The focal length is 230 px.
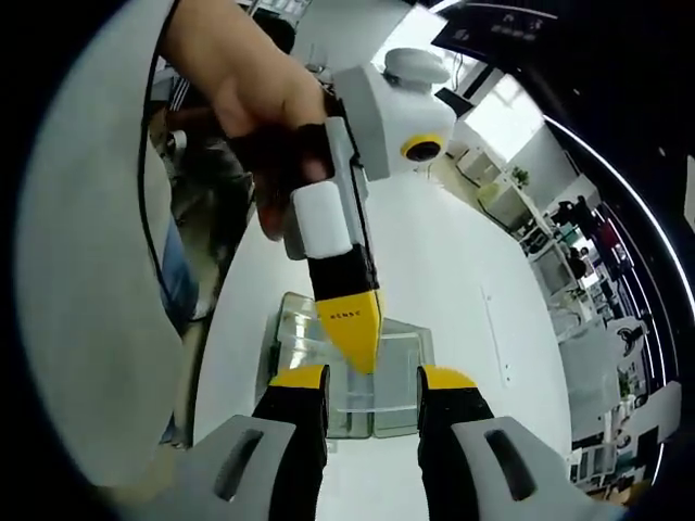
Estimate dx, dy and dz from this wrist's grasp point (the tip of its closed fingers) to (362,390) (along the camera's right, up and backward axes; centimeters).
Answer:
(-1.6, -9.8, -12.3)

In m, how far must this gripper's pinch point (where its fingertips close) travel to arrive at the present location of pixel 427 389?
0.048

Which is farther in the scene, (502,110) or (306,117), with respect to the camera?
(502,110)

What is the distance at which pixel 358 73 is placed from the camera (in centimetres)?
9.4

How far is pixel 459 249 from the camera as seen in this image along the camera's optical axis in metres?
0.629

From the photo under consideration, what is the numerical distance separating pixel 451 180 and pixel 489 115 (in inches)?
76.36

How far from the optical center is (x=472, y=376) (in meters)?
0.383

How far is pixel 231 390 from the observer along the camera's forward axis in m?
0.197

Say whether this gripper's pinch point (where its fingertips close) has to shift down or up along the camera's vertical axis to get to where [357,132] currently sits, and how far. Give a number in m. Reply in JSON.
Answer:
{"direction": "up", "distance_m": 0.123}

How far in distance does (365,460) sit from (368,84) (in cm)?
36.7

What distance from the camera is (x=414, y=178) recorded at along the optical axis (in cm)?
75.6

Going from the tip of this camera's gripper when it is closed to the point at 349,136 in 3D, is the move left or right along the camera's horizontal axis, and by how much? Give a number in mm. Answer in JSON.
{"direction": "left", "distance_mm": 20}

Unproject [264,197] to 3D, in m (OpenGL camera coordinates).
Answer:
(-0.062, 0.041, -0.126)

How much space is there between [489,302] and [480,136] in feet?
15.436

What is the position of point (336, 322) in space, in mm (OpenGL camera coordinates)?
(-14, -27, -104)

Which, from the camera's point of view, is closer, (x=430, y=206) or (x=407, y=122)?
(x=407, y=122)

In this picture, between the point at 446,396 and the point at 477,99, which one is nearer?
the point at 446,396

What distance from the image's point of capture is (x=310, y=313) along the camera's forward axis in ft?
0.871

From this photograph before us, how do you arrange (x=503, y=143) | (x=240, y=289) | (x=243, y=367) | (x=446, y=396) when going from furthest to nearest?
(x=503, y=143), (x=240, y=289), (x=243, y=367), (x=446, y=396)

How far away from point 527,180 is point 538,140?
139.2 centimetres

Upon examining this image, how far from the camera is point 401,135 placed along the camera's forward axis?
0.109 m

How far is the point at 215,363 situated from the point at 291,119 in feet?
0.836

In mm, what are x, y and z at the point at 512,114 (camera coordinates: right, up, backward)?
(2988, 3078, -3225)

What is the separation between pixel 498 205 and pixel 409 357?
3980 millimetres

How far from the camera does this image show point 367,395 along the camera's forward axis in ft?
0.790

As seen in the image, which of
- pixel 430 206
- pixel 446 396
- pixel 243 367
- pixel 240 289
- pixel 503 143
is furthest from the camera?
pixel 503 143

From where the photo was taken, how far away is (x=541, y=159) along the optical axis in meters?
3.726
